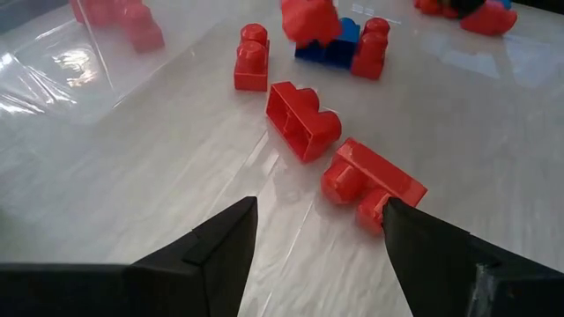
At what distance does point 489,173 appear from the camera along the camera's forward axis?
9.44 inches

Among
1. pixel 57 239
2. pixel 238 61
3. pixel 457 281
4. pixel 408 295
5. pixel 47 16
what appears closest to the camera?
pixel 457 281

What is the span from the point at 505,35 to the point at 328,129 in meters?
0.355

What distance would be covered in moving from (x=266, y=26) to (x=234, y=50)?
2.55 inches

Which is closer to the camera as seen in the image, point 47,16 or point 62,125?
point 62,125

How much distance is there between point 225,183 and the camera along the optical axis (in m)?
0.213

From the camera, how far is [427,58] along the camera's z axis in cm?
33.8

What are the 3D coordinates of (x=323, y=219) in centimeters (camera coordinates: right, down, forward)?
(2.8, 4.1, 20.2)

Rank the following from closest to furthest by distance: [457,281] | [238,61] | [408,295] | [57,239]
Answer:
[457,281] → [408,295] → [57,239] → [238,61]

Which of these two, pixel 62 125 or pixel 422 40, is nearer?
pixel 62 125

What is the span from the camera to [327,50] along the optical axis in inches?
11.85

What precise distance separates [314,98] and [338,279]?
0.139 metres

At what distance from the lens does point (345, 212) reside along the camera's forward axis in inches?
8.14

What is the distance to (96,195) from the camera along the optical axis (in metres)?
0.200

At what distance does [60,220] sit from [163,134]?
0.093m

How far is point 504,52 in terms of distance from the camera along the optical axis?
0.361 metres

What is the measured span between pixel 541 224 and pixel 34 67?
46.3 centimetres

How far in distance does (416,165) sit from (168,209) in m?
0.197

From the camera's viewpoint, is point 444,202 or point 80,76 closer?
point 444,202

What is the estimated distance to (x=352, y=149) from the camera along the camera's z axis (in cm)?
19.7

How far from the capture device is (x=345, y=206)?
210 mm

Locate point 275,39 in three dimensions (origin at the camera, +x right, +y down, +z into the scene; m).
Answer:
(-0.011, -0.146, 0.337)

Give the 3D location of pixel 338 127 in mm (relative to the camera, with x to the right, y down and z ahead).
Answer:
(42, -27, 220)
